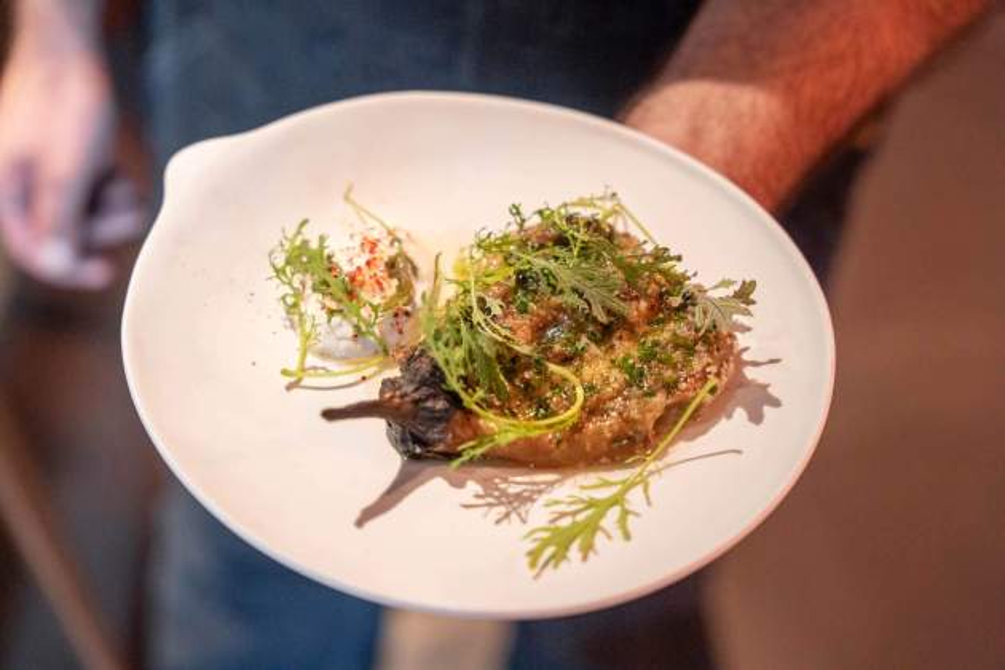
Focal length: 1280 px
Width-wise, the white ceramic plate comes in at 26.0 centimetres.
